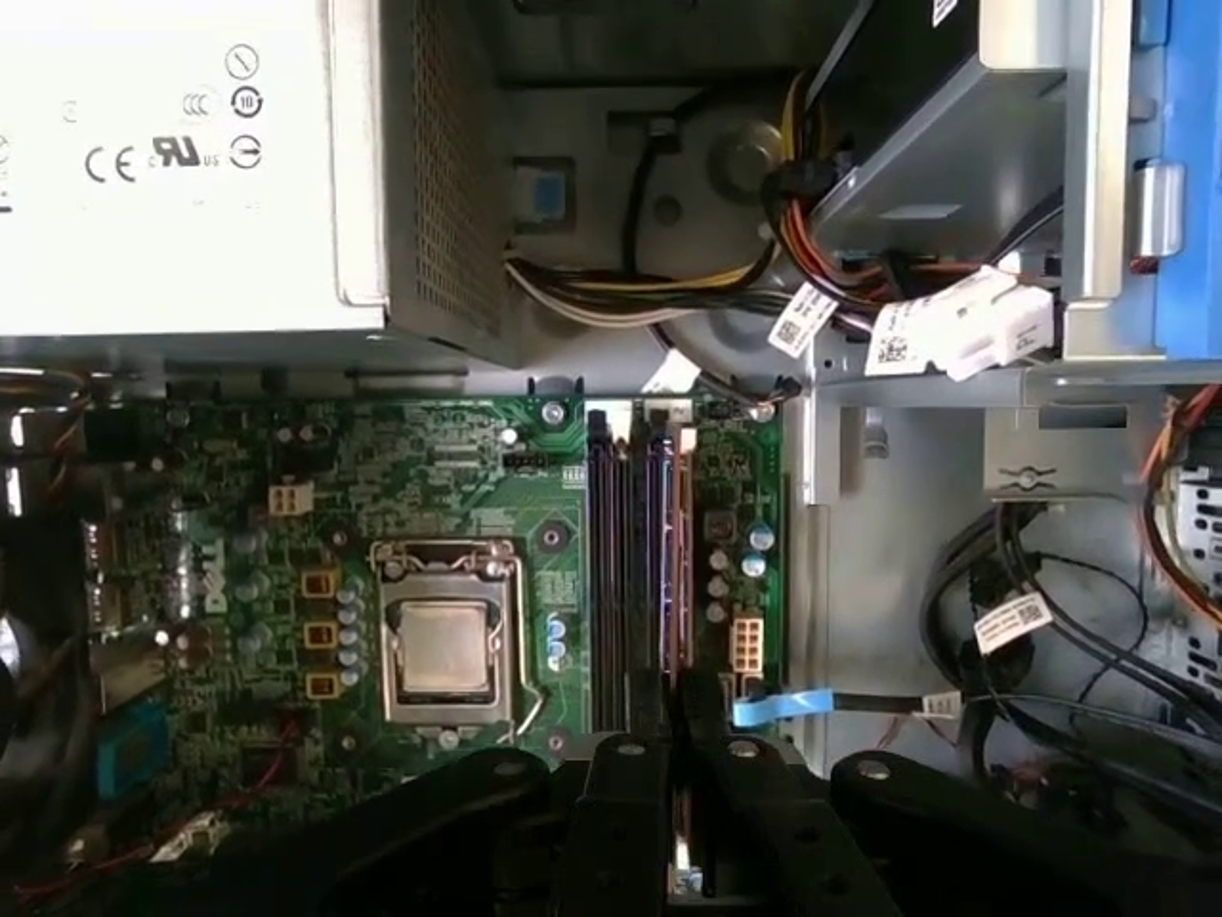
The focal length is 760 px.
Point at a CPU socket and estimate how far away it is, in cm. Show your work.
Pixel: (451, 602)
Edges: (446, 541), (452, 724)
Size in pixels = sqrt((452 - 446)^2 + (724 - 541)^2) = 183 px
Actual size ≈ 6.6 cm
Depth = focal length * actual size / size in pixels = 760 * 6.6 / 183 = 27.4 cm
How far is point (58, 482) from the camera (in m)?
0.231
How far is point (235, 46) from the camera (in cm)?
11.5
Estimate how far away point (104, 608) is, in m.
0.267
